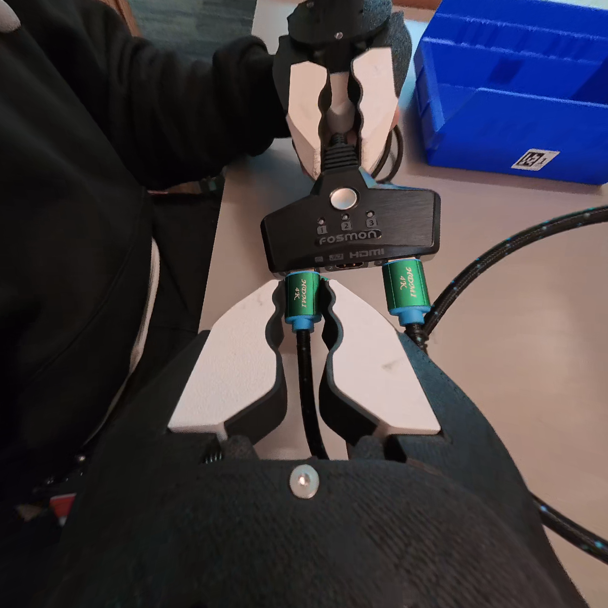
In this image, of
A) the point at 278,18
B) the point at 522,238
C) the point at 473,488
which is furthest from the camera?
the point at 278,18

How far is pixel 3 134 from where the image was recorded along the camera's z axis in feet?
0.55

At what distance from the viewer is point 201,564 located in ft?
0.13

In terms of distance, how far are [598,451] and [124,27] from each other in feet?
2.07

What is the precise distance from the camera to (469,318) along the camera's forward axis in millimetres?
285

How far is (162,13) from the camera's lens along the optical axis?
1676 mm

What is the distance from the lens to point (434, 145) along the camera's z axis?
32.9 cm

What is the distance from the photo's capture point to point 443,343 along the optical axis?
0.27m

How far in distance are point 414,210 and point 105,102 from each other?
33.1 cm

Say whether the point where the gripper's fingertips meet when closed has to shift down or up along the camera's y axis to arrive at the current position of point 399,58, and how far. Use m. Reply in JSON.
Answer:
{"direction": "up", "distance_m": 0.152}

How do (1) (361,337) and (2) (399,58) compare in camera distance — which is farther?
(2) (399,58)

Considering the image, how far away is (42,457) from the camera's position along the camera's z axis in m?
0.22

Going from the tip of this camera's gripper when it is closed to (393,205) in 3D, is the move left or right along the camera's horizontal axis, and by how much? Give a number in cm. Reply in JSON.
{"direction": "right", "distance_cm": 5.0}

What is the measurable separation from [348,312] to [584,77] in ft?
2.08

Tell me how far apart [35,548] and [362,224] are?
14.73 inches

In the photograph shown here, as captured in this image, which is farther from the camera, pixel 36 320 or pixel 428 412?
pixel 36 320

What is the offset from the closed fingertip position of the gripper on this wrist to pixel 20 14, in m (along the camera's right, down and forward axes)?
(-0.221, -0.218, 0.055)

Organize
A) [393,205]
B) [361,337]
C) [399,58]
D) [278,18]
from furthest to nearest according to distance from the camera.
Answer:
[278,18]
[399,58]
[393,205]
[361,337]

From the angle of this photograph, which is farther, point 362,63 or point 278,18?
point 278,18

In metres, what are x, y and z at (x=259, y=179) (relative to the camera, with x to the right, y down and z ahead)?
(-0.058, -0.161, 0.331)

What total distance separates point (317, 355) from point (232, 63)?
295mm

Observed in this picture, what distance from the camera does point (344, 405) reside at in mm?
69

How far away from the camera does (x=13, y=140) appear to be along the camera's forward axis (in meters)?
0.17

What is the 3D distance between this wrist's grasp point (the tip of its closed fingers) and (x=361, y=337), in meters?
0.06

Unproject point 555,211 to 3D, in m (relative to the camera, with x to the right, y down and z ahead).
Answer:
(0.346, -0.127, 0.350)

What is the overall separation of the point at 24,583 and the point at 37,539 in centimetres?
2.7

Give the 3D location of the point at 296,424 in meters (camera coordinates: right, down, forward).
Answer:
(-0.007, 0.111, 0.236)
